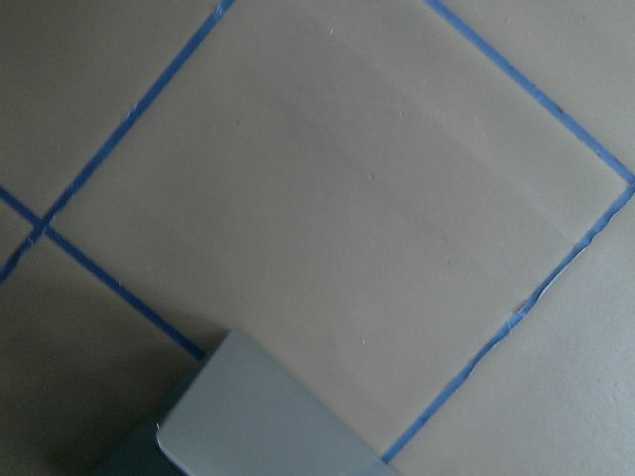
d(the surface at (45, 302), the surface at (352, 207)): 31 centimeters
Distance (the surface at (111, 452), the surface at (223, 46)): 41 centimeters
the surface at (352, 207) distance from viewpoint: 44 centimeters
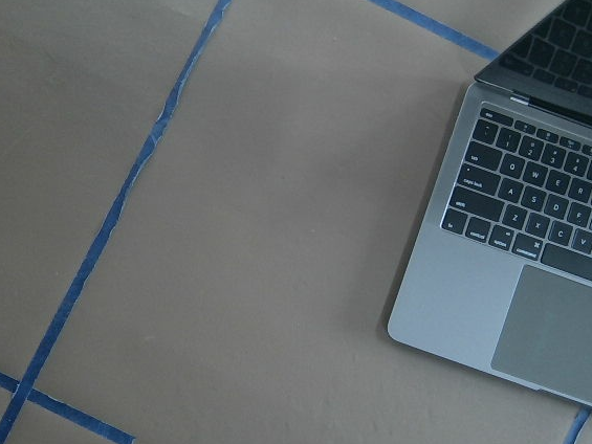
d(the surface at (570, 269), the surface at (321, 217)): 20 centimeters
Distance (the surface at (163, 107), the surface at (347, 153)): 15 centimeters
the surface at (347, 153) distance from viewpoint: 38 centimeters
